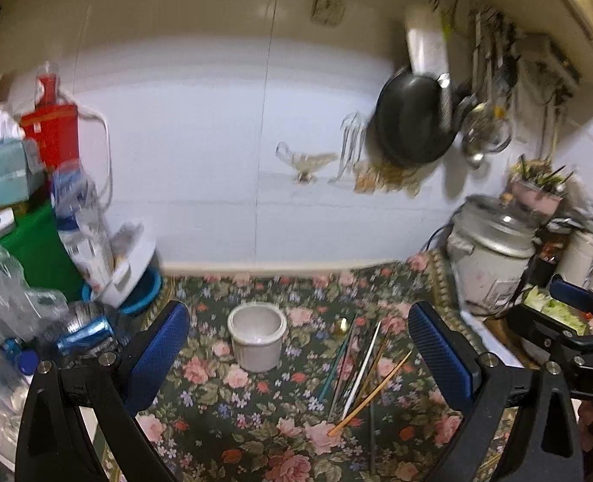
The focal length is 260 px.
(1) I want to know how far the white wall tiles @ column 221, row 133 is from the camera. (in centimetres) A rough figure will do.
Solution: roughly 48 centimetres
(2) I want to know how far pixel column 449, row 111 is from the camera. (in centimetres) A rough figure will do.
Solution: roughly 42 centimetres
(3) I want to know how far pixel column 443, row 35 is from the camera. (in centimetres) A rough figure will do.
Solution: roughly 35 centimetres
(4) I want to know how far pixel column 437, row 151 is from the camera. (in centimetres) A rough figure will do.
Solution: roughly 51 centimetres
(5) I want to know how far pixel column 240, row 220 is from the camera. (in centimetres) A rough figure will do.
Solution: roughly 57 centimetres
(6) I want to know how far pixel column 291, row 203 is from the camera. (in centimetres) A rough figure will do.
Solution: roughly 58 centimetres
